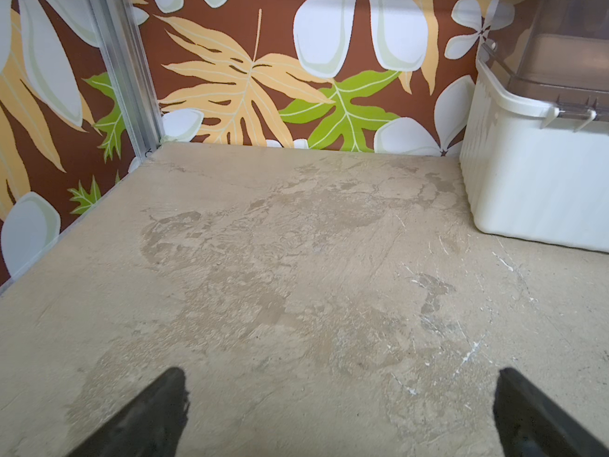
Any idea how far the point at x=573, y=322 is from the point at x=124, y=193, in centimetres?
About 46.5 centimetres.

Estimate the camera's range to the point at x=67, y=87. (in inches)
About 15.5 inches.

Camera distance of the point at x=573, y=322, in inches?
About 9.2 inches.

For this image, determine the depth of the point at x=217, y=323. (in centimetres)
About 25.2 centimetres.

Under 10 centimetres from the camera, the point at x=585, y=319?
Nope.

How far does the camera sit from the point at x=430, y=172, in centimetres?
About 41.7 centimetres.

